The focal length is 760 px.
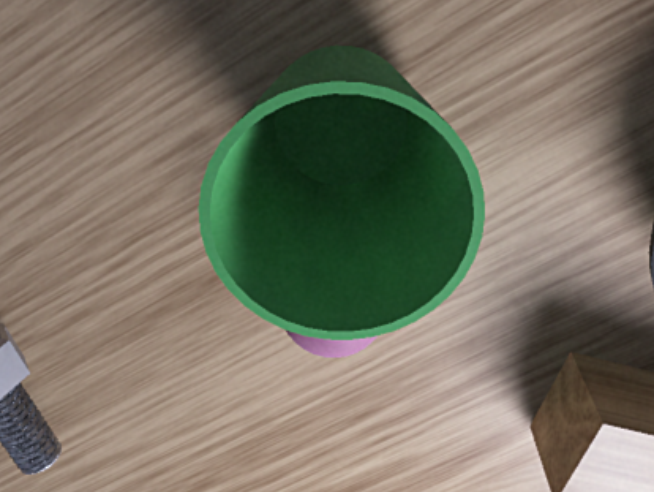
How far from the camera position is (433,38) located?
0.863 feet

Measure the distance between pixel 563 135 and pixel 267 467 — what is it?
203 mm

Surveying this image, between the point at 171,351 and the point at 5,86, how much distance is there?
12.5 cm

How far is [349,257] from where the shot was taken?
249 millimetres

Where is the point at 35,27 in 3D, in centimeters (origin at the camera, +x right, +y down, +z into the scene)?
(-9.9, -7.4, 26.4)

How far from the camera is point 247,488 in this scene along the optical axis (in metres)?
0.37

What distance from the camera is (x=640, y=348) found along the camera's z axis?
0.32 m

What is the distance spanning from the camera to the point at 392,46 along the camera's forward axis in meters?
0.27

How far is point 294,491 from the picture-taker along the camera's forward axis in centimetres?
36.6

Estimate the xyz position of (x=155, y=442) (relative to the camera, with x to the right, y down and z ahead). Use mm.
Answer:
(-80, 91, 352)

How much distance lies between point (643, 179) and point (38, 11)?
22.6 centimetres

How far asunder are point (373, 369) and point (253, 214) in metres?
0.12

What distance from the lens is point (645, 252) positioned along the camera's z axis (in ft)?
0.99

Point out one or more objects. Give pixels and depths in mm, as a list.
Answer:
- block [640,443]: 288 mm
- cup [342,201]: 276 mm

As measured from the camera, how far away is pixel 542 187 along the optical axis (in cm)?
28.9
